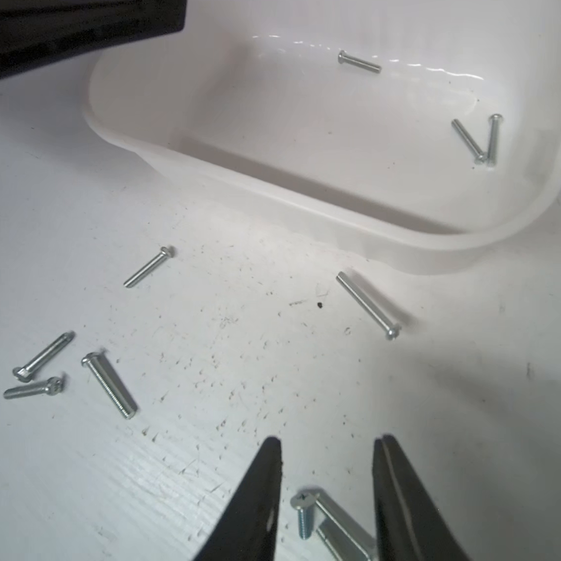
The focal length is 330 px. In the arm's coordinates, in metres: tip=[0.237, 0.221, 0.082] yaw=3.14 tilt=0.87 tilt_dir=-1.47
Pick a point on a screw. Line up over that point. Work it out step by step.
Screw: pixel (23, 372)
Going straight down, the gripper lands at: (345, 436)
Error right in the picture ≈ -0.186 m
Error up in the picture ≈ 0.028 m
Picture right, in the arm's axes = (cos(yaw), sin(yaw)) = (cos(3.14), sin(3.14)) = (-1.000, 0.002)
Picture up, in the arm's axes = (-sin(yaw), cos(yaw)) = (-0.002, -1.000)
Move = error right · picture right + error up · picture up = -0.186 · (-1.000, 0.002) + 0.028 · (-0.002, -1.000) = (0.186, -0.028) m
New position = tip + move = (0.237, 0.221) + (0.186, -0.028) = (0.423, 0.193) m
Distance to move = √(0.186² + (-0.028)²) = 0.188 m
Lined up before moving (within 0.02 m)? 0.188 ≥ 0.02, so no
